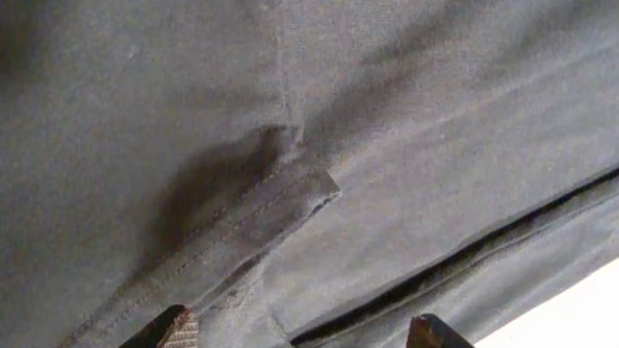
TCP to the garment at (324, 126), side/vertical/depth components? The move is 0.7 cm to the right, 1.4 cm up and 8.2 cm forward.
